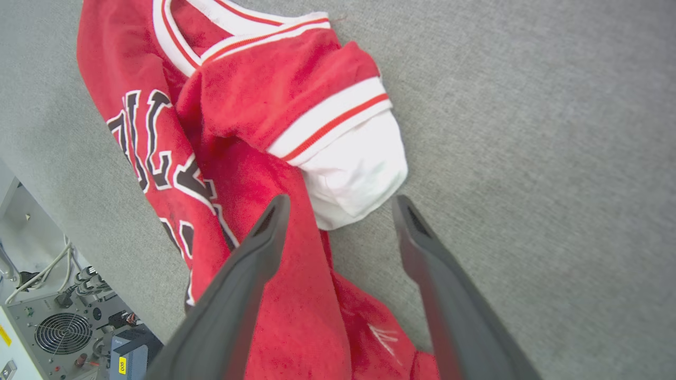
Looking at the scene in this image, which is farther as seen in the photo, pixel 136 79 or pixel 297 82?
pixel 136 79

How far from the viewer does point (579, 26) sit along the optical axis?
0.473ft

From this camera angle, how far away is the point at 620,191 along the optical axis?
5.15 inches

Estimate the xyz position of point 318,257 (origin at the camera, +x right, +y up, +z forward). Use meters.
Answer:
(-0.009, -0.037, 0.135)

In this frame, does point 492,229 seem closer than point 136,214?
Yes

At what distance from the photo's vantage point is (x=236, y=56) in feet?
0.46

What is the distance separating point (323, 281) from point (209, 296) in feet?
0.25

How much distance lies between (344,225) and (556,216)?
118 millimetres

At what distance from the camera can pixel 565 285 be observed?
5.24 inches

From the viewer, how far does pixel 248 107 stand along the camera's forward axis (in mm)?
133

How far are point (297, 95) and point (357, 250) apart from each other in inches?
3.79

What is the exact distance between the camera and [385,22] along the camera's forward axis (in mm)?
167

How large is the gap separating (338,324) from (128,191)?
8.10 inches

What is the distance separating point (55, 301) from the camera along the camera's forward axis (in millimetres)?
583

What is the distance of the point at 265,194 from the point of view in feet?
0.49

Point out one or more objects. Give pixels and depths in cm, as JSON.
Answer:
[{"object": "round fan grille", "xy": [64, 333], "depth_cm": 57.1}]

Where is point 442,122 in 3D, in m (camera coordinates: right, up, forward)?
(0.063, 0.039, 0.153)
